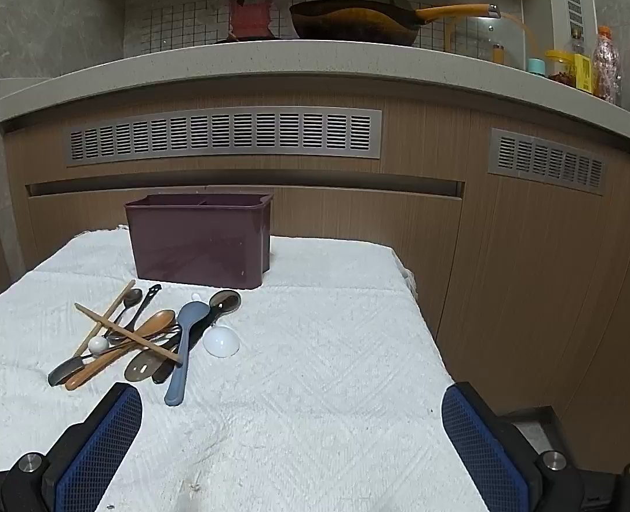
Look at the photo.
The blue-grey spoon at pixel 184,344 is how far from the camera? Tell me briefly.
Around 0.306 meters.
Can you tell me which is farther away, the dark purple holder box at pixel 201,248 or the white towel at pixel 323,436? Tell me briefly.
I'd go with the dark purple holder box.
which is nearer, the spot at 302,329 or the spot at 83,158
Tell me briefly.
The spot at 302,329 is closer.
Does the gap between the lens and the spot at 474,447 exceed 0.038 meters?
Yes
